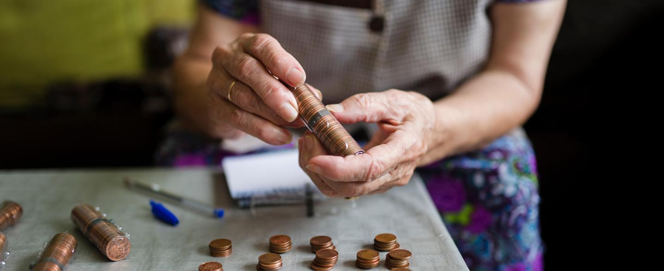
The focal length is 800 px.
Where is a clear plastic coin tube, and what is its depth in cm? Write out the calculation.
Pixel: (324, 123)
Opposite edges: (282, 82), (351, 154)
Span in pixels = sqrt((351 - 282)**2 + (154 - 82)**2) = 100 px
Real span ~ 8.1 cm
Depth = focal length * real span / span in pixels = 800 * 8.1 / 100 = 64.8 cm
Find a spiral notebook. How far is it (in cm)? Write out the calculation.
Pixel: (265, 177)
Opposite edges: (226, 177), (309, 179)
Span in pixels = sqrt((309 - 226)**2 + (179 - 177)**2) = 83 px
Real span ~ 8.1 cm
Depth = focal length * real span / span in pixels = 800 * 8.1 / 83 = 78.1 cm
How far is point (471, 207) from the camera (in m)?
0.84
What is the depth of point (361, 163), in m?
0.61
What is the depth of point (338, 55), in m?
0.92
